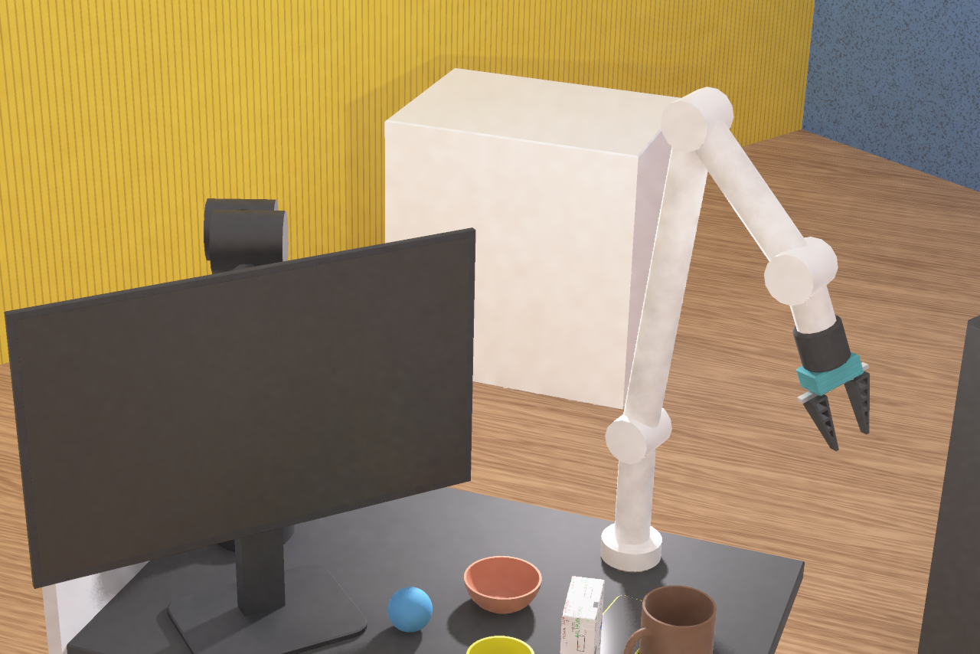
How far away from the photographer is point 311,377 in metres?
2.16

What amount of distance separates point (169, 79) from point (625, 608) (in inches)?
107.09

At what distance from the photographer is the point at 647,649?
2.14 meters

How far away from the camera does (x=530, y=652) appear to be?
2080mm

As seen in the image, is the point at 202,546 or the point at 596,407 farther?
the point at 596,407

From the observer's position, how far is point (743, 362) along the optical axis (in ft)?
15.43

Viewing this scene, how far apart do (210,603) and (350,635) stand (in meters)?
0.19

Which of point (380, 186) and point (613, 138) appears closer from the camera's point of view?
point (613, 138)

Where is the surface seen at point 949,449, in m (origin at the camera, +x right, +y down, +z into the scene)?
(0.817, 0.217, 3.187)

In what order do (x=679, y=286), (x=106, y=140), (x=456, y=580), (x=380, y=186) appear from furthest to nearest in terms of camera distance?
(x=380, y=186), (x=106, y=140), (x=456, y=580), (x=679, y=286)

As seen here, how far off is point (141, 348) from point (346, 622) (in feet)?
1.53

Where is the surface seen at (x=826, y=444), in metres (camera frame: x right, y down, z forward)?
(0.809, 0.283, 4.312)

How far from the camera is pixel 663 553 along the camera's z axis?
2.44m

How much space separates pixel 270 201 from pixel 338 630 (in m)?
0.61

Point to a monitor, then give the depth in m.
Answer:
(244, 423), 2.139 m

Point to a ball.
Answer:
(409, 609)

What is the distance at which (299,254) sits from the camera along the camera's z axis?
5108mm

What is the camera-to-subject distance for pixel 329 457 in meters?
2.22

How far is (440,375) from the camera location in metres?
2.25
